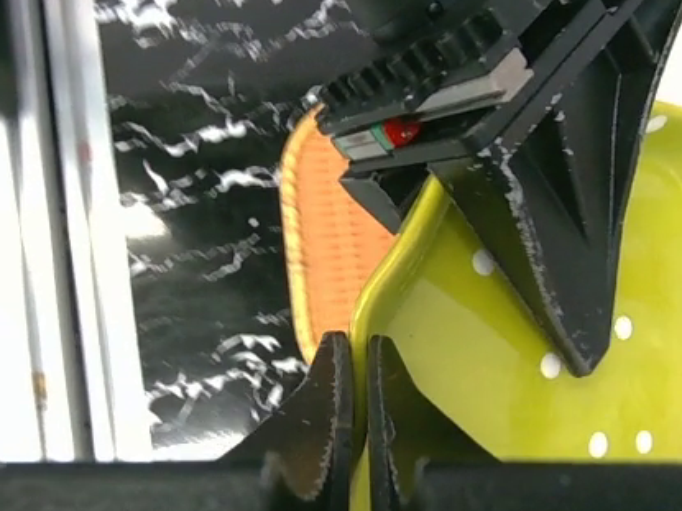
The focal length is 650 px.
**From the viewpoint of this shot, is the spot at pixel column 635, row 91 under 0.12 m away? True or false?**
false

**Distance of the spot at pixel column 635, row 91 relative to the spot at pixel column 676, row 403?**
0.105 m

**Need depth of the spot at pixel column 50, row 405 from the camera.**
0.386 m

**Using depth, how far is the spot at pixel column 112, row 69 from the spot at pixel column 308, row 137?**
0.145 m

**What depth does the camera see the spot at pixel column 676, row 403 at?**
0.204 m

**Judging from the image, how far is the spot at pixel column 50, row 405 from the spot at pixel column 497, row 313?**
0.309 m

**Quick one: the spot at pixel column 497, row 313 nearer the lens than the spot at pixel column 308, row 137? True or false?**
true

